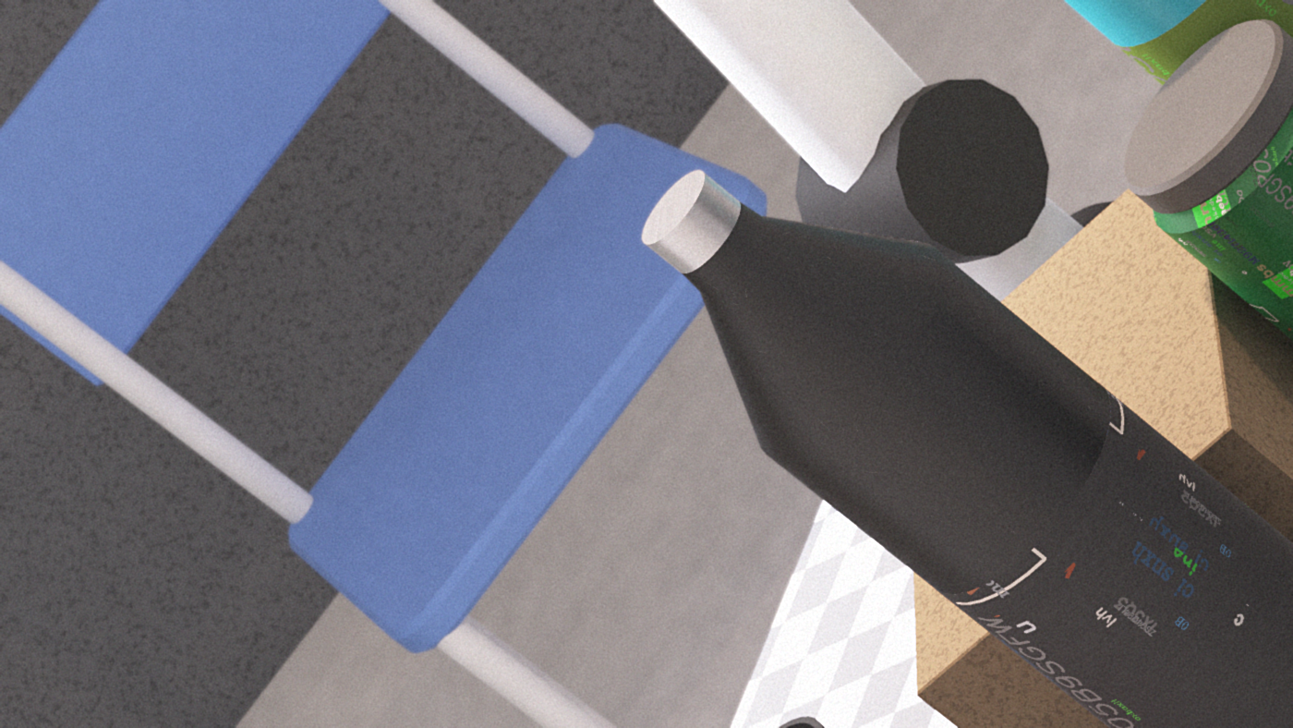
**Question:** Quick one: depth of the point at (1211, 539) in meters? Number only.
**Answer:** 1.62

**Question:** Based on this photo, what's the distance between the point at (1211, 539) and the bottle @ (993, 466) in meters? Number only.
**Answer:** 0.09

**Question:** Find which of the point at (729, 403) and the bottle @ (993, 466) lies farther from the camera.
**Answer:** point at (729, 403)

